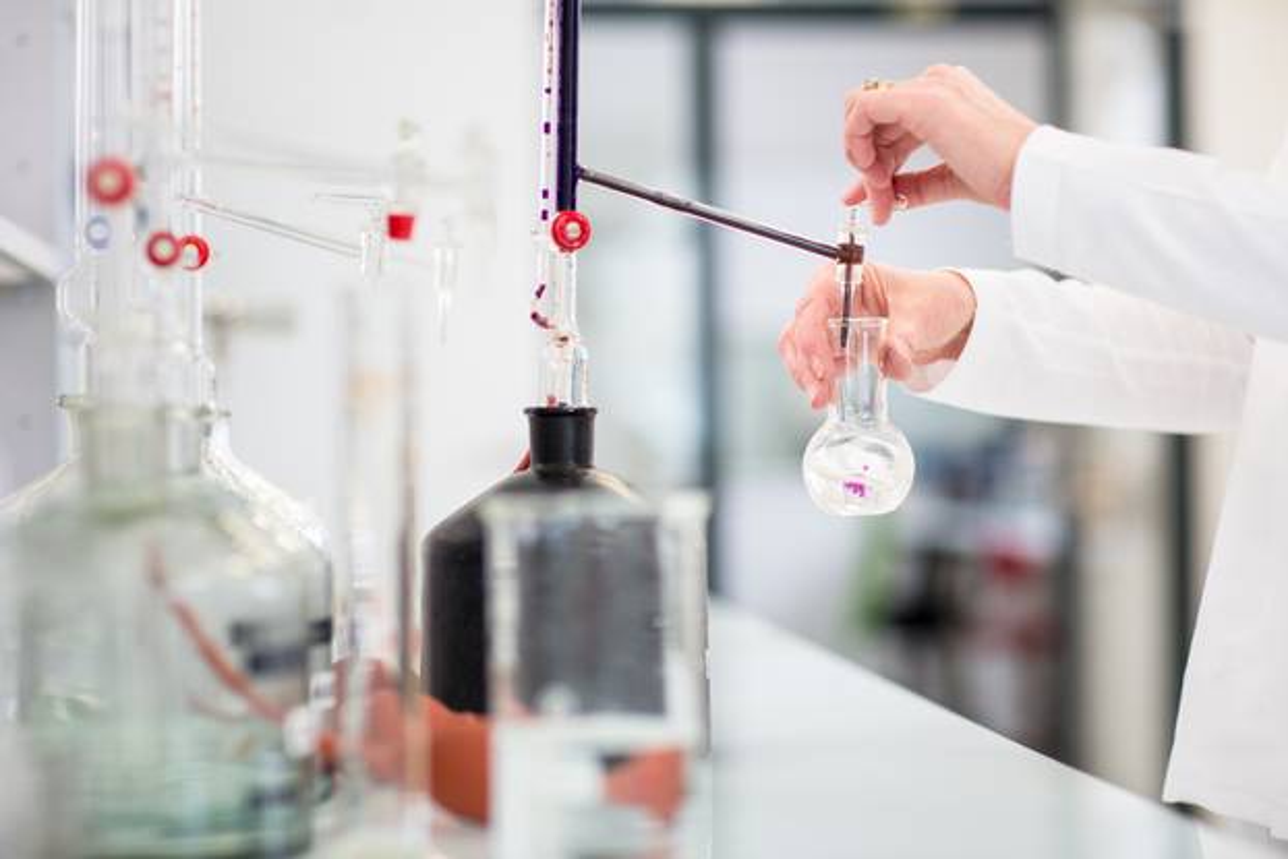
Query: Find the true width of the large glass flask at (858, 431).
Result: It's about 0.06 m across.
Query: nearer the camera? the dark glass bottle at (469, 564) or the large glass flask at (858, 431)
Result: The dark glass bottle is in front.
Query: Whats the length of the large glass flask at (858, 431)
Result: I make the large glass flask at (858, 431) about 0.15 m.
Query: Give me the direct distance from the large glass flask at (858, 431) to the dark glass bottle at (469, 564).
Result: That's roughly 0.38 m.
